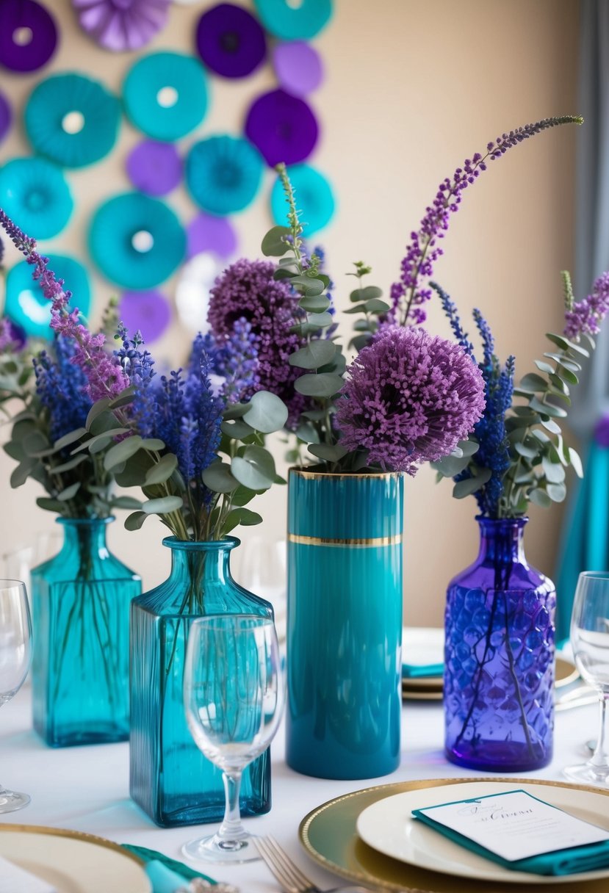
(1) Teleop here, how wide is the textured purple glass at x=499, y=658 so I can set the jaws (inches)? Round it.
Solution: 4
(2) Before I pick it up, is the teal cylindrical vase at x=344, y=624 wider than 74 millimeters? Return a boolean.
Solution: True
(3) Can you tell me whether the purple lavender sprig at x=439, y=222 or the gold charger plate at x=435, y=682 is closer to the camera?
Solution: purple lavender sprig
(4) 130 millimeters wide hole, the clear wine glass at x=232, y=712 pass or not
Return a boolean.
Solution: True
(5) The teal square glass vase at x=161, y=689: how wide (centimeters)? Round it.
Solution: 13
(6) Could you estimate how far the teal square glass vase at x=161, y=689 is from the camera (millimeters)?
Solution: 1264
